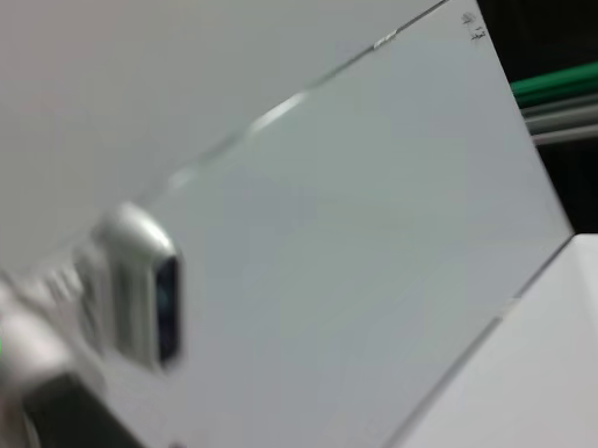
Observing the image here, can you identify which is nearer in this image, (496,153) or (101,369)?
(101,369)

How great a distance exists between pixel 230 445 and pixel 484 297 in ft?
1.350

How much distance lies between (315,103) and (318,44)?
64 millimetres

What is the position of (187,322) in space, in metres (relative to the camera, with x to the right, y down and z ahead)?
(-0.107, 0.095, 0.679)

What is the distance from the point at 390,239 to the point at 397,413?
208mm

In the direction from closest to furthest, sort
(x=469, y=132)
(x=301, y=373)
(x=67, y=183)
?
(x=67, y=183), (x=301, y=373), (x=469, y=132)

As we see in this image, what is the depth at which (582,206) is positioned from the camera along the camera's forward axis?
8.052 feet

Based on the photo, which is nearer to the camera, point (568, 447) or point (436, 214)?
point (568, 447)

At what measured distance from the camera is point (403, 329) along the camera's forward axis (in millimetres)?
844

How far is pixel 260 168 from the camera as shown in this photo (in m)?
0.732

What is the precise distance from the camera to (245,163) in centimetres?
72.2

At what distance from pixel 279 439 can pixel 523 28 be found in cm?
187.1

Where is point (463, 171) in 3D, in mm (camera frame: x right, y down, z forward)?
(212, -68, 901)

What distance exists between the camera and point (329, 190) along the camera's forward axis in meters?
0.781

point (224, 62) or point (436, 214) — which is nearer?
point (224, 62)

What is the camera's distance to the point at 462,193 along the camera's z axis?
901 millimetres

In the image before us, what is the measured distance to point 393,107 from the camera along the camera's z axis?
32.70 inches

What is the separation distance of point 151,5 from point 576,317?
59.9 centimetres

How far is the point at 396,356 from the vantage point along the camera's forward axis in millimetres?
836

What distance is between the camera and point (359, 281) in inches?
31.68

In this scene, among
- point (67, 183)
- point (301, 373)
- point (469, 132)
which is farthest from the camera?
point (469, 132)

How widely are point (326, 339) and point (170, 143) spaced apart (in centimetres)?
27.4

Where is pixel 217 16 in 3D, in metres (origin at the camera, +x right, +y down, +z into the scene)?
(-0.079, -0.203, 0.702)
